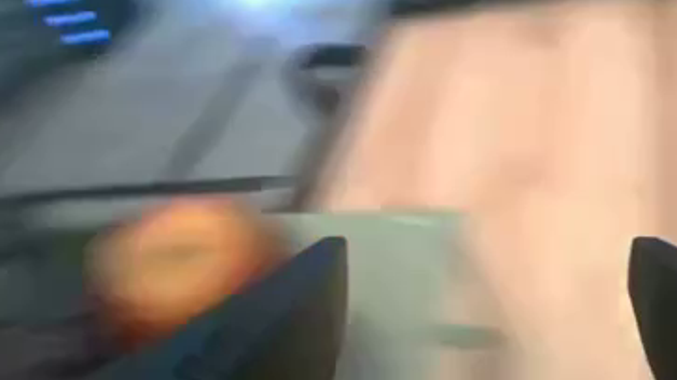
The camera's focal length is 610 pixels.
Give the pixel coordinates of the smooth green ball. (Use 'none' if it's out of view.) none
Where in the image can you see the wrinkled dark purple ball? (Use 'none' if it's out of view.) none
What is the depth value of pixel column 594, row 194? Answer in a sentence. Pixel column 594, row 194 sits 46.9 cm from the camera.
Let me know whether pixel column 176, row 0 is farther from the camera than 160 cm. yep
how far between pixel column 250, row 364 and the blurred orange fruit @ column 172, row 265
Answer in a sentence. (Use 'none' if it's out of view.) The distance separating pixel column 250, row 364 and the blurred orange fruit @ column 172, row 265 is roughly 17.2 cm.
